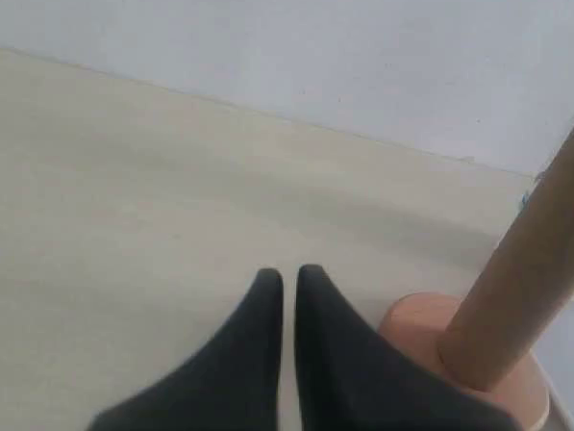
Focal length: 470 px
| farther from viewpoint point (338, 225) vs point (389, 96) | point (389, 96) |
| estimated depth of point (513, 215) (cm) | 59.6 |
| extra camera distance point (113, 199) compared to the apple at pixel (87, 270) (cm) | not in the image |
| tube position in the image | (532, 266) |
